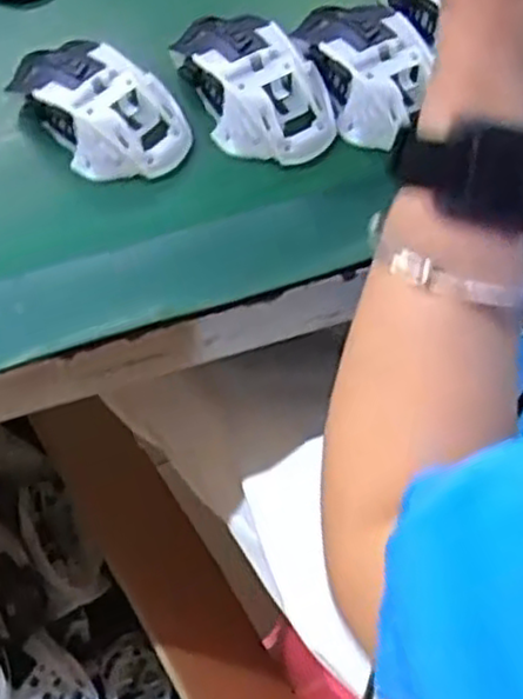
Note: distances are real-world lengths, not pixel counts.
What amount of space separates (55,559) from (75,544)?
0.025 meters

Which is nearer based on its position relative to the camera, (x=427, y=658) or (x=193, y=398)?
(x=427, y=658)

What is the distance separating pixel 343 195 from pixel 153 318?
4.53 inches

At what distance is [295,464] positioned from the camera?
501 mm

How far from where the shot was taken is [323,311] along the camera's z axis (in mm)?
430

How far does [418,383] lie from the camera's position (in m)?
0.285

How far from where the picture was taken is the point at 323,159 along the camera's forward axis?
17.07 inches

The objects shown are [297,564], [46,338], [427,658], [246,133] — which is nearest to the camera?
[427,658]

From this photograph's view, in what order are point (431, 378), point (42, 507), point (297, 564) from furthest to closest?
point (42, 507), point (297, 564), point (431, 378)

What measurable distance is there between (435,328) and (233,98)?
198mm

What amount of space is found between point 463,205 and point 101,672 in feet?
1.892

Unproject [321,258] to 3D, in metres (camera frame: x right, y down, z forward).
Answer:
(0.029, -0.045, 0.396)

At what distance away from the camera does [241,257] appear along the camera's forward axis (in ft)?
1.315

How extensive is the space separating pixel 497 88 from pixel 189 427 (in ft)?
1.088

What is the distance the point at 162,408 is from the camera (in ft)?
1.845

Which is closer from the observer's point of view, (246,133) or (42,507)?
(246,133)

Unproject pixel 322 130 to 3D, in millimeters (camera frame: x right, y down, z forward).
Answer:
(33, -118, 431)

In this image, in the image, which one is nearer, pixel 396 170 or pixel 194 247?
pixel 396 170

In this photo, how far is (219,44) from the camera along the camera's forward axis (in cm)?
43.0

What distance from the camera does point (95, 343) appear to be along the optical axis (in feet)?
1.271

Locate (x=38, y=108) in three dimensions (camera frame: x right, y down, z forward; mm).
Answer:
(-121, -131, 429)

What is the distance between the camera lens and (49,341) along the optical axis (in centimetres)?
37.9

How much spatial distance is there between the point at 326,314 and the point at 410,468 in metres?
0.161
